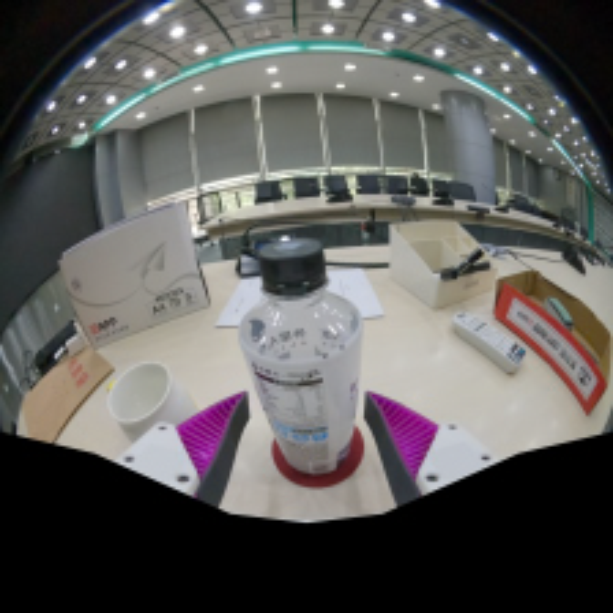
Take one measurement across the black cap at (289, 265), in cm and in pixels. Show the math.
Physical size ≈ 2.7 cm
Opposite edges: (261, 265), (324, 265)
Size in the image = 324 − 261 = 63 px
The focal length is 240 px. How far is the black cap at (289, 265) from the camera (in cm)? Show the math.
Depth = focal length × physical size ÷ size in the image = 240 × 2.7 ÷ 63 = 10.3 cm
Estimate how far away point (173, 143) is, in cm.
348.3
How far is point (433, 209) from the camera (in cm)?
160.7
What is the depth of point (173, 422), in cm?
16.8
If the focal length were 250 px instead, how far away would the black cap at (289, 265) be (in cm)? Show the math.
Depth = focal length × physical size ÷ size in the image = 250 × 2.7 ÷ 63 = 10.7 cm
